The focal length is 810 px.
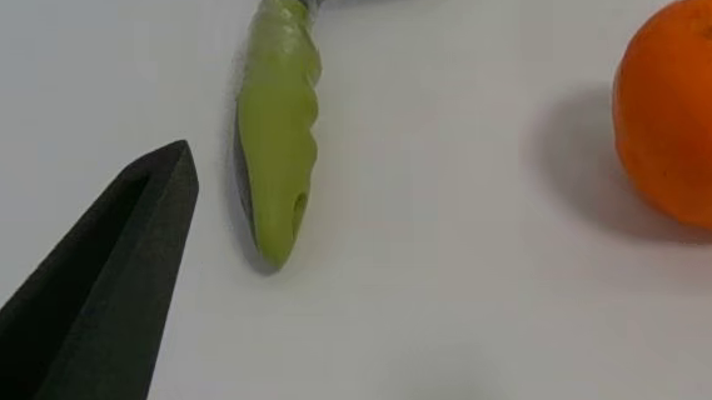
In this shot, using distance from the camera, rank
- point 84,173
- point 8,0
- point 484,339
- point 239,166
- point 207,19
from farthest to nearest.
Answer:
point 8,0, point 207,19, point 84,173, point 239,166, point 484,339

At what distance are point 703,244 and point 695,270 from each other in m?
0.012

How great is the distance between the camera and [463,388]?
0.241 m

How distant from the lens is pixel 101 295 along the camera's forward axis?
3.54 inches

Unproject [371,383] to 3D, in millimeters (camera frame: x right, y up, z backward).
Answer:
(5, -56, -247)

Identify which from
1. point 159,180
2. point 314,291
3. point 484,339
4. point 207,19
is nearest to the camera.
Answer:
point 159,180

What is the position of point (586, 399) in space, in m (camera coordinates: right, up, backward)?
(0.069, -0.059, -0.233)

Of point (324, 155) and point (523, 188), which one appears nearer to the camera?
point (523, 188)

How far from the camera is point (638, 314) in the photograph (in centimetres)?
24.9

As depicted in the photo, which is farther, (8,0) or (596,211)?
(8,0)

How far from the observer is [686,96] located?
223 millimetres

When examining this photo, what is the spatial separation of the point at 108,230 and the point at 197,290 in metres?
0.179

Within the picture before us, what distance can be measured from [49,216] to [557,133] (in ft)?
0.629

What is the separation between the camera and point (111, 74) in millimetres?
361

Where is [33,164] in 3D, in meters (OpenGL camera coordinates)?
(-0.124, 0.014, -0.330)

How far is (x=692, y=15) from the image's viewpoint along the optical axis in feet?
0.758

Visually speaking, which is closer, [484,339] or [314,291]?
[484,339]

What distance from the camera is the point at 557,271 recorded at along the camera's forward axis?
0.264 m

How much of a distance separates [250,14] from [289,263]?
147mm

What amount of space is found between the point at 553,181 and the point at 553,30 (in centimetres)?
8.9

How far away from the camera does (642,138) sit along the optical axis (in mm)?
240

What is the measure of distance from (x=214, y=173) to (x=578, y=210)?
13.7 cm

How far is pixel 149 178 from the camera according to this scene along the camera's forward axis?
0.112 metres
